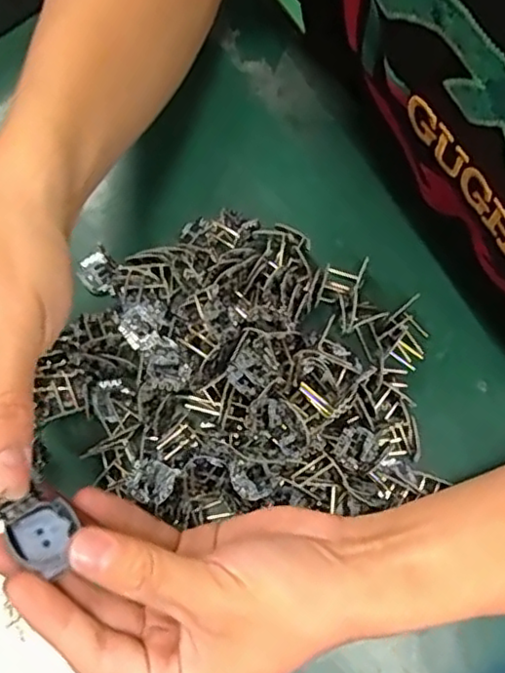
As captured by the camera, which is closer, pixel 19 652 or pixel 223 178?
pixel 19 652

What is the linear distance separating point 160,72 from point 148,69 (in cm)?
1.3

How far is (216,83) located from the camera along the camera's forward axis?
0.43 meters

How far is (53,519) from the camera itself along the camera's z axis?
23.6 centimetres

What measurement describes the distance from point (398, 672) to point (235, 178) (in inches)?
11.62

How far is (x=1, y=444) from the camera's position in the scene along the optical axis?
0.21 m

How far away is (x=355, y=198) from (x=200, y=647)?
0.899 ft

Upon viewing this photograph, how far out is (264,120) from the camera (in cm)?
41.6

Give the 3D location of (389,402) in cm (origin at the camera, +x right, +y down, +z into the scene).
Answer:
(7.7, 3.8, 35.8)

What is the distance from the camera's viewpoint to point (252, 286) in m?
0.36

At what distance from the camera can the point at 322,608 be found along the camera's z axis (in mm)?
236

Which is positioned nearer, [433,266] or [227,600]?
[227,600]

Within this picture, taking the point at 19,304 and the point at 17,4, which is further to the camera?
the point at 17,4

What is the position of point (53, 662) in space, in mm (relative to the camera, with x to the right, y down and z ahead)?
(-104, 171, 322)

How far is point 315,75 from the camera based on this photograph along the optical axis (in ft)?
1.39

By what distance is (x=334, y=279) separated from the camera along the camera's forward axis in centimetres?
36.5

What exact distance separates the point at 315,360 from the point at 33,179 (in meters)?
0.16

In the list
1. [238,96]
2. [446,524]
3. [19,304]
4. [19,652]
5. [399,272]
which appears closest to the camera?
[19,304]

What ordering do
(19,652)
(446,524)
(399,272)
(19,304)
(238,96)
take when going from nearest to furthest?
(19,304)
(446,524)
(19,652)
(399,272)
(238,96)

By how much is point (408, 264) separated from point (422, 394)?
7.7 centimetres

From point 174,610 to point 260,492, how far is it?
9.9 cm

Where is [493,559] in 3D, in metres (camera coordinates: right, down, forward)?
(0.104, 0.096, 0.267)

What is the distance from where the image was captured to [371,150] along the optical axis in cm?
41.1
